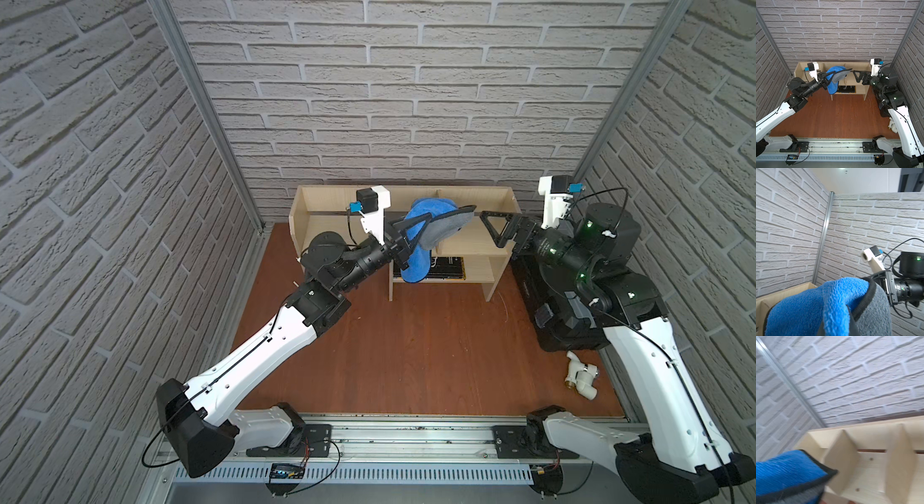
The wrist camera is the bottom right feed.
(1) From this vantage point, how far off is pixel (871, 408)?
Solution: Roughly 0.683 metres.
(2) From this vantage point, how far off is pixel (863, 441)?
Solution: Roughly 0.410 metres.
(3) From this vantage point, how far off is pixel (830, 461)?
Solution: Roughly 0.399 metres.
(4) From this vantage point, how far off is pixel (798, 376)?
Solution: Roughly 0.821 metres.
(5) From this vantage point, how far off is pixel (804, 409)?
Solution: Roughly 0.958 metres.
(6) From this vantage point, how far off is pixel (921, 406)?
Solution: Roughly 0.528 metres.
